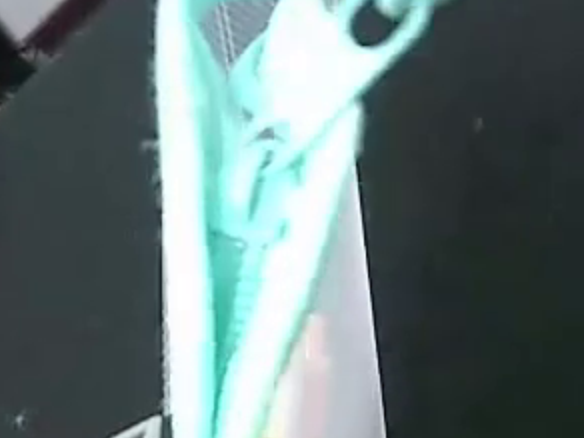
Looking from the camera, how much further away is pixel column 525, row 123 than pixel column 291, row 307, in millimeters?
Something like 223 mm.
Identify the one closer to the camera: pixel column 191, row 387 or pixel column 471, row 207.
Pixel column 191, row 387, it seems.
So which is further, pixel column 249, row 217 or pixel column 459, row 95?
Pixel column 459, row 95 is more distant.
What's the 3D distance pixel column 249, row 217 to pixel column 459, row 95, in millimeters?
I get 244 mm.
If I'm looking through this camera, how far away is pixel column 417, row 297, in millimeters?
Approximately 324 mm.
